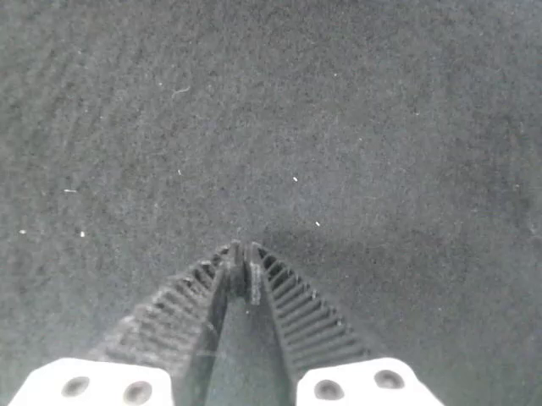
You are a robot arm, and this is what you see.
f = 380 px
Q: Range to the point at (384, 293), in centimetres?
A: 13.9cm.
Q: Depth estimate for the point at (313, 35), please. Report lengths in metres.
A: 0.141m.
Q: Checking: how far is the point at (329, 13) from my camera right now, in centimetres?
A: 14.2cm.
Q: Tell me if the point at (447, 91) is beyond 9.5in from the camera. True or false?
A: False.
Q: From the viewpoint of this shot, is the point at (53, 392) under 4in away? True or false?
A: True.
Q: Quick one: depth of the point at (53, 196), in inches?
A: 5.2in.
